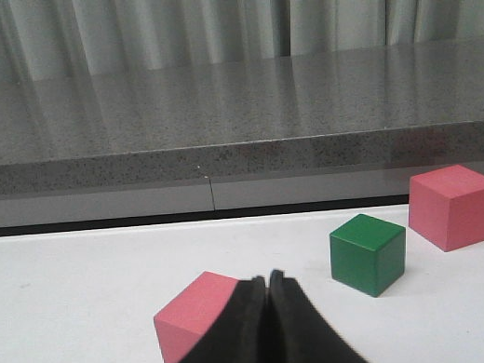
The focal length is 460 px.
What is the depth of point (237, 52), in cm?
111.4
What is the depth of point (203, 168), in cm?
53.4
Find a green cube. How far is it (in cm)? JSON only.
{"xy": [368, 247], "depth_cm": 38.5}
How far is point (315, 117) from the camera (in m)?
0.577
